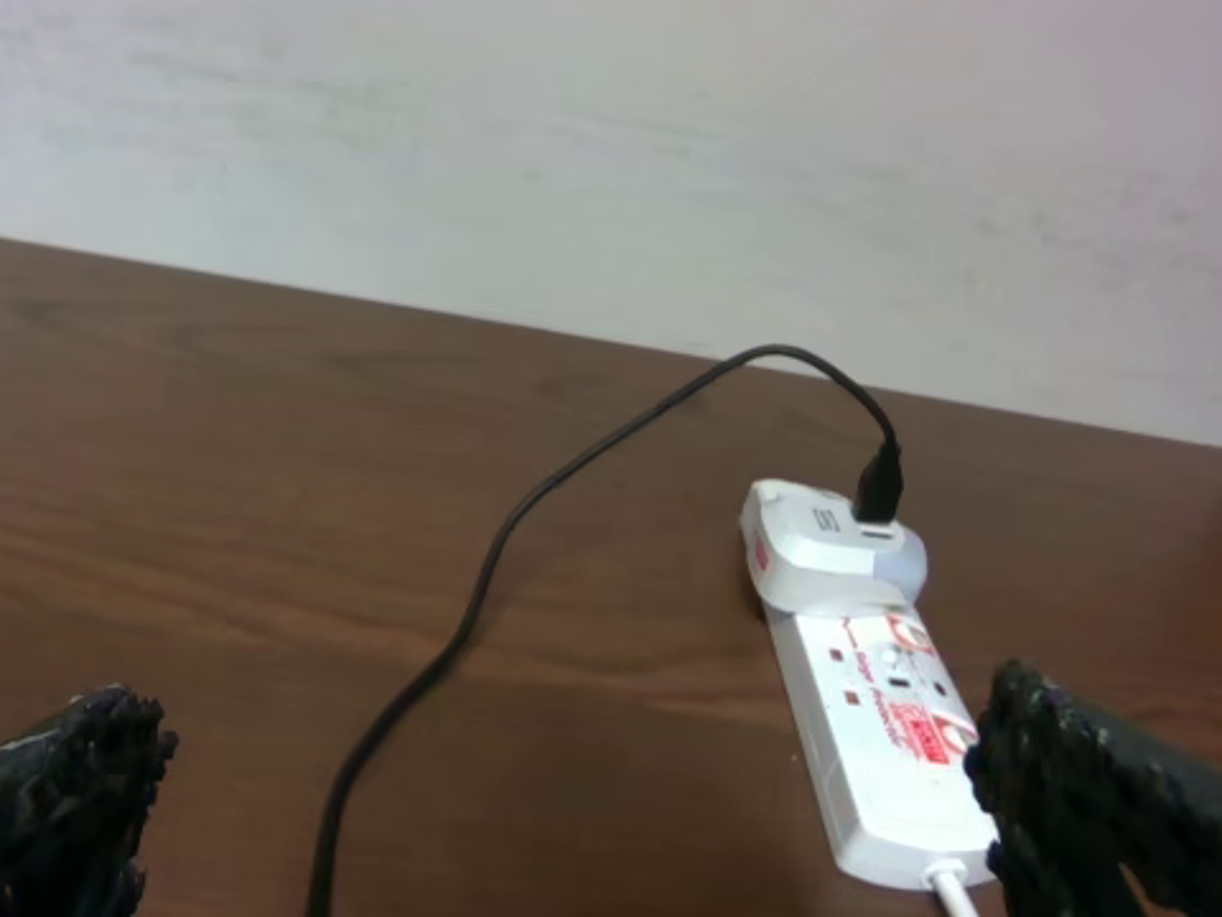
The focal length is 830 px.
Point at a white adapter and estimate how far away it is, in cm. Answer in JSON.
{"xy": [838, 571], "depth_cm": 33.6}
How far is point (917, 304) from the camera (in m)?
0.598
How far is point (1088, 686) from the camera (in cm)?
37.0
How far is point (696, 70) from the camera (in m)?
0.527
